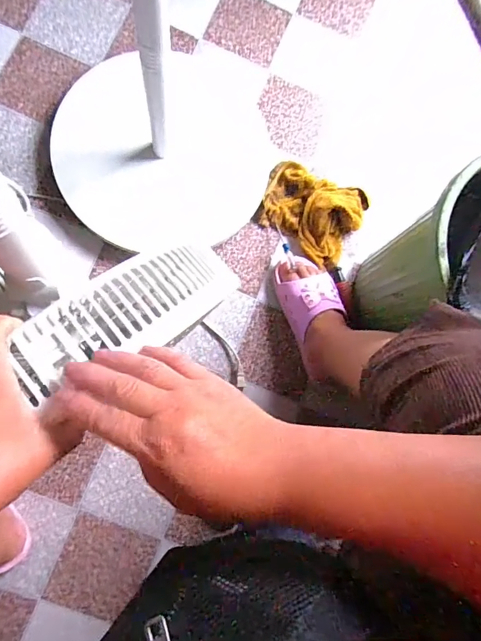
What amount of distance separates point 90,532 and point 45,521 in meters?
0.071

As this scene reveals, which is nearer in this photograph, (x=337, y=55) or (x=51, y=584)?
(x=51, y=584)

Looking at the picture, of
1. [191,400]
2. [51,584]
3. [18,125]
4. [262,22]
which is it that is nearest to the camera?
[191,400]

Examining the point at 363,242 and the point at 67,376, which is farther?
the point at 363,242

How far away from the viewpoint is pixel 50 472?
0.639 meters

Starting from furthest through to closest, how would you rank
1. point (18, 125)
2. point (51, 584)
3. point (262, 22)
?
point (262, 22), point (18, 125), point (51, 584)

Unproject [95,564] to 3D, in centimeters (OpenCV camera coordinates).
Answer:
(-22.8, 38.5, 64.3)

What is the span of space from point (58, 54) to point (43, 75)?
4.9 centimetres

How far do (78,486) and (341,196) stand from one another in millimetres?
657

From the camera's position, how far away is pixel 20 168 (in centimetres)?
69.2

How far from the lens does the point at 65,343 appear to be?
303mm

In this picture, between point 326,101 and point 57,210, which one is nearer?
point 57,210

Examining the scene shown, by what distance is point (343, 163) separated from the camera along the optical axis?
76.7cm

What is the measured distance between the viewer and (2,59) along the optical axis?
709mm

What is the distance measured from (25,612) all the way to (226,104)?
34.98 inches

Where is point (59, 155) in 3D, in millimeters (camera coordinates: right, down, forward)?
(-291, -266, 658)

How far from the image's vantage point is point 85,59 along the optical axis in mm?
730

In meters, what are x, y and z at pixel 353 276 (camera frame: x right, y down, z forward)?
(0.207, -0.080, 0.751)

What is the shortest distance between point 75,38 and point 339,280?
640 mm

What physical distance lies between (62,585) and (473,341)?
675 millimetres

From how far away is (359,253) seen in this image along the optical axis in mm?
753

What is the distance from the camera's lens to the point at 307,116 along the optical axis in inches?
30.31

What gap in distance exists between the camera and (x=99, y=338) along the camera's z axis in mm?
313
